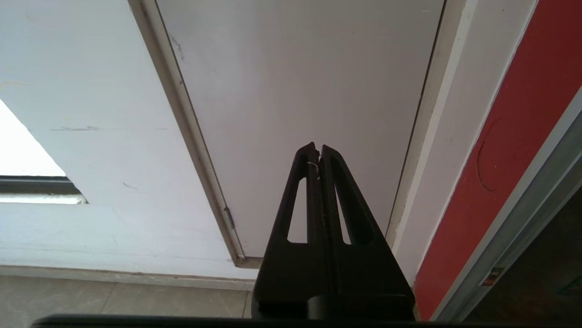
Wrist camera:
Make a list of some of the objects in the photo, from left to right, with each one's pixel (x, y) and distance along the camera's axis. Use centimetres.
1. window: [28, 174]; 98.5 cm
2. white door: [264, 81]; 62.3 cm

